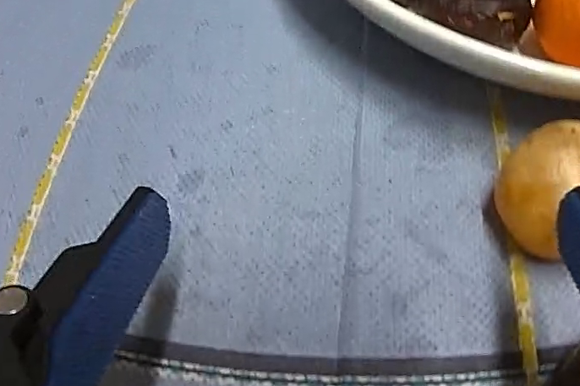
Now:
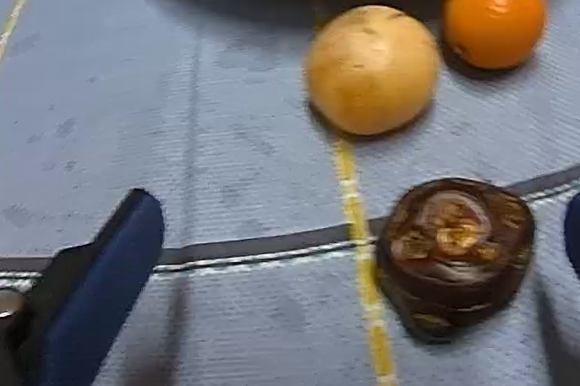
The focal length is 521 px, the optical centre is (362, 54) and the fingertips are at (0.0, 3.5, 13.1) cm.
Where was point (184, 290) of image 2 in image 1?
out of view
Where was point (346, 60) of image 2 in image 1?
[558, 187]
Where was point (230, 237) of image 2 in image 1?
[396, 354]
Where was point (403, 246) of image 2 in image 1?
out of view
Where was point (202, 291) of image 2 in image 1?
out of view
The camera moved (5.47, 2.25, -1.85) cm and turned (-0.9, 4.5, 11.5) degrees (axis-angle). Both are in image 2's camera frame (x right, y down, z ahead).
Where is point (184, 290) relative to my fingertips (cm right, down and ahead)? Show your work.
Match in image 1: out of view, so can't triangulate
Depth ~ 13.3 cm
Right of the camera ~ -5.1 cm
Down from the camera ~ 6.8 cm
Offset = (right, down, depth) - fingertips = (-5.1, 6.8, 13.3) - (0.0, 3.5, 13.1) = (-5.1, 3.3, 0.2) cm
Between the fingers? no
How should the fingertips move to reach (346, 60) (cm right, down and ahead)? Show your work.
Match in image 1: (558, 187)
Lens distortion: too large to triangulate
Depth ~ 15.6 cm
Right of the camera = (x - centre x) * depth / focal length = (346 - 362) * 15.6 / 521 = -0.5 cm
Down from the camera = (y - centre y) * depth / focal length = (60 - 54) * 15.6 / 521 = 0.2 cm
Offset = (right, down, depth) - fingertips = (-0.5, 0.2, 15.6) - (0.0, 3.5, 13.1) = (-0.5, -3.3, 2.5) cm
Between the fingers? no
